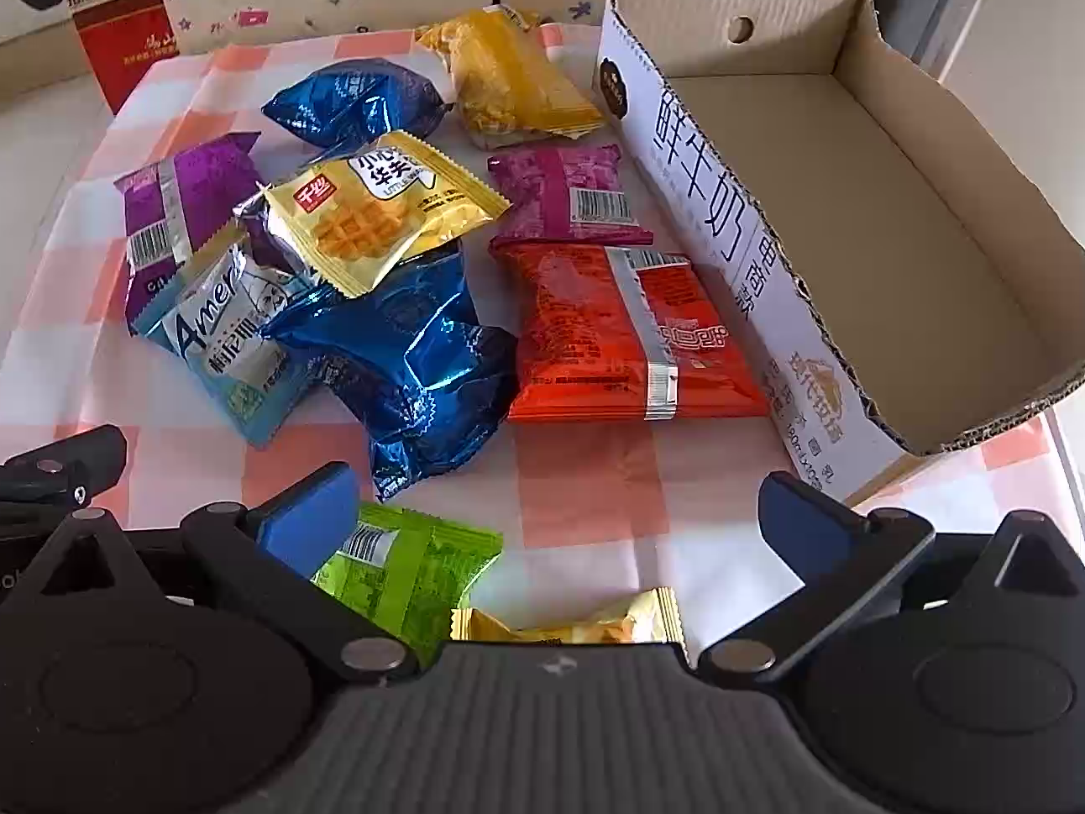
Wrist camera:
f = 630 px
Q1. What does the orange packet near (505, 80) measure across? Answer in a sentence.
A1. Width-wise, the orange packet near (505, 80) comes in at 57 millimeters.

